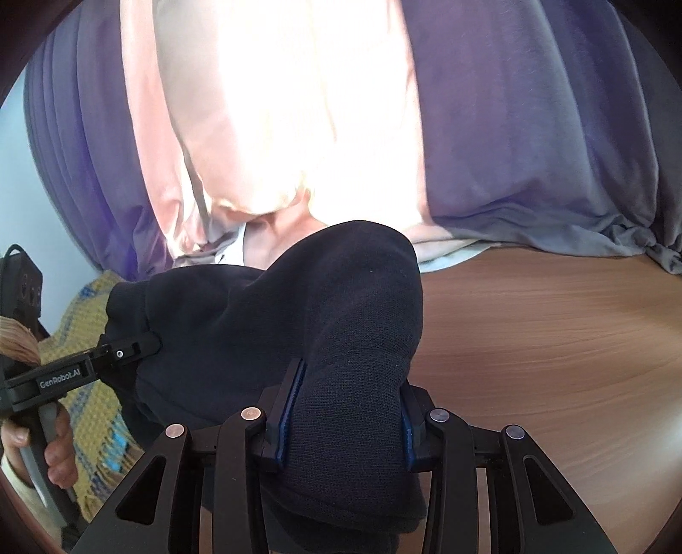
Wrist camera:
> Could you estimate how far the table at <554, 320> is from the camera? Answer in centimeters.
26.1 centimeters
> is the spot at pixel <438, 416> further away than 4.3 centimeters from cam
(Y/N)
Y
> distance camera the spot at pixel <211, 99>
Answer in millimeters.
212 millimeters
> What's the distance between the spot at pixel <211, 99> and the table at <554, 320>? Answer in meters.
0.502 meters
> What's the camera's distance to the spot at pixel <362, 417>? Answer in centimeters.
7.5 centimeters
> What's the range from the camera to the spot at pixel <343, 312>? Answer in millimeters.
105 millimeters
